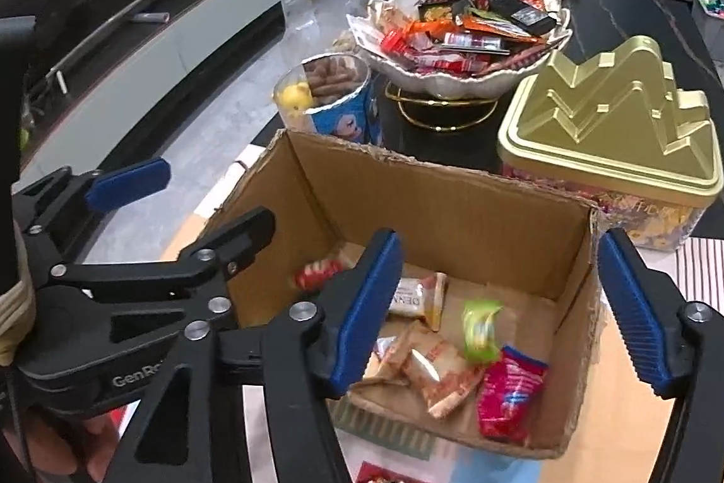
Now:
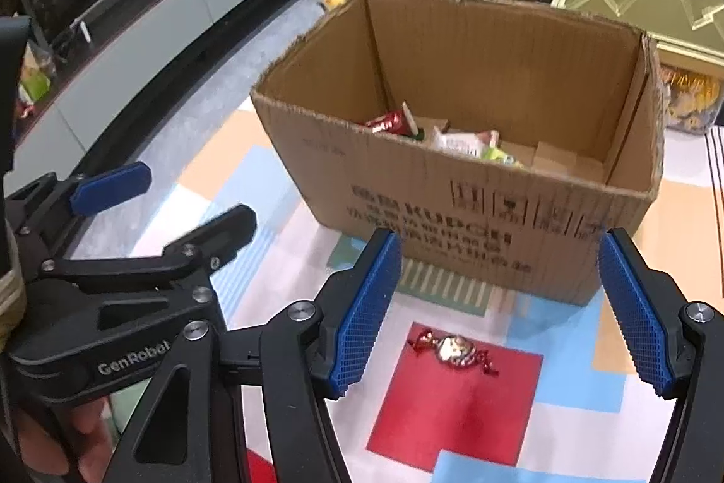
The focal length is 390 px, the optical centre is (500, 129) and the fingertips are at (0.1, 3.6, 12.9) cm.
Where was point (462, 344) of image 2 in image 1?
out of view
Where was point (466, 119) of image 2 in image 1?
[412, 255]
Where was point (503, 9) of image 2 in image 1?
[432, 173]
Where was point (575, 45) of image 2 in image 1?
[517, 210]
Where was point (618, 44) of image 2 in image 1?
[564, 215]
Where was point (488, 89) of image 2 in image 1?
[430, 234]
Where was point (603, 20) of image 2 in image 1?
[546, 191]
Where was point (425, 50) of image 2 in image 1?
[359, 195]
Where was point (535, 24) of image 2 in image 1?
[469, 190]
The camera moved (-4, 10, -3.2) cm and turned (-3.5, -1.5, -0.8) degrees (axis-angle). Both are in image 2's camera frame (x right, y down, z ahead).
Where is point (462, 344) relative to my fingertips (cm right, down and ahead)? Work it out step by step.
Same point in image 1: out of view, so can't triangulate
Depth by eye ≈ 22.9 cm
Right of the camera ≈ -2.5 cm
Down from the camera ≈ 14.3 cm
Offset = (right, down, depth) − fingertips = (-2.5, 14.3, 22.9) − (0.1, 3.6, 12.9) = (-2.6, 10.7, 10.0) cm
Between the fingers? no
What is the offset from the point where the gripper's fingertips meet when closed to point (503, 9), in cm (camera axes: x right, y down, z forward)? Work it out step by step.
Same point in image 1: (432, 173)
Lens distortion: small
With the camera's turn undone = (432, 173) rotated by (3.5, 1.5, 0.8) degrees = (442, 148)
Parallax in y = 148 − 9 = 139 px
Pixels from centre = 148 − 129 = 19 px
Depth = (focal length × move down − pixels from centre × move ahead) / parallax = (390 × 10 − 19 × (-3.2)) / 139 = (3900 − (-60.8)) / 139 = 3960.8 / 139 = 28.5 cm
Right of the camera ≈ 0.3 cm
Down from the camera ≈ -9.0 cm
Offset = (right, down, depth) − fingertips = (0.3, -9.0, 28.5) − (0.1, 3.6, 12.9) = (0.2, -12.6, 15.6) cm
Between the fingers? no
